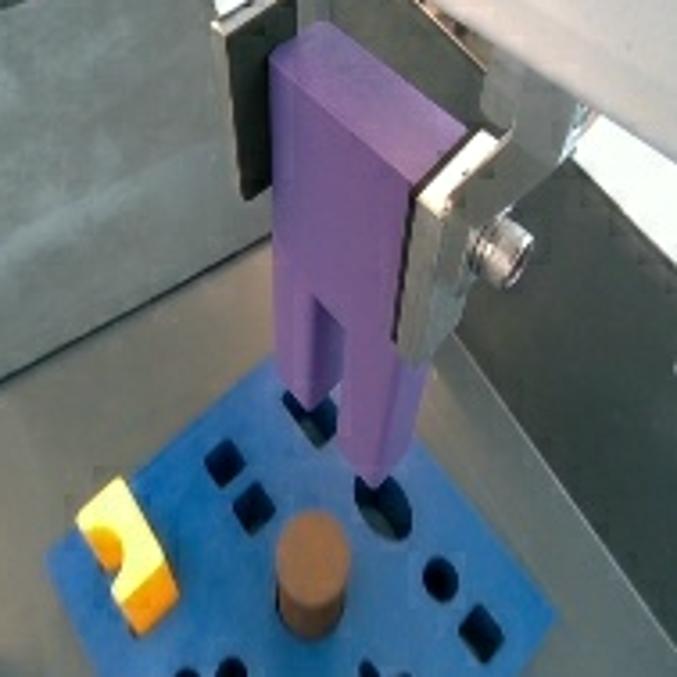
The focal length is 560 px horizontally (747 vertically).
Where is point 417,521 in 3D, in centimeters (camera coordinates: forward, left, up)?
(37.0, -5.2, -9.1)

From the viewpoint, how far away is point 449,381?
1.577 feet

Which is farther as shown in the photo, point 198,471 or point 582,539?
point 582,539

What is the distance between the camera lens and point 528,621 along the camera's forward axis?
0.345m

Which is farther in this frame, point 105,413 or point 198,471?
point 105,413

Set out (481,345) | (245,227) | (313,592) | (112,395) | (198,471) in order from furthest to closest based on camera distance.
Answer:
(245,227) → (481,345) → (112,395) → (198,471) → (313,592)

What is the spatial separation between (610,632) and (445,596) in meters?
0.124

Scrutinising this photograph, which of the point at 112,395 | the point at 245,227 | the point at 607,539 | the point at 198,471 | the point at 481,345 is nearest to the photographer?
the point at 198,471

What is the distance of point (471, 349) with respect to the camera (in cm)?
49.4

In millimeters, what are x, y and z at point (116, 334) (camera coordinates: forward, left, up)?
(479, 194, 2)

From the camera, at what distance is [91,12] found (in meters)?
0.461

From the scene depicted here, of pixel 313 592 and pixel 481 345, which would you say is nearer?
pixel 313 592

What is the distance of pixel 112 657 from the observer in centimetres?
31.8

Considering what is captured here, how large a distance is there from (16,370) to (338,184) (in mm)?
415

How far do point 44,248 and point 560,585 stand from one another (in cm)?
45.0

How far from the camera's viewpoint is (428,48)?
18.59 inches

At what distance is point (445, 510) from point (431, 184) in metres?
0.285

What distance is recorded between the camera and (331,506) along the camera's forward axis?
0.370 metres

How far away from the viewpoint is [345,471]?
0.382 meters

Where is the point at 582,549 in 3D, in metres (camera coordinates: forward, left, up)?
(0.422, -0.181, -0.119)

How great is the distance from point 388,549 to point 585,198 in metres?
0.222

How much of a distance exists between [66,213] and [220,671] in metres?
0.309

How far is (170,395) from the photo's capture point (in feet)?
1.495
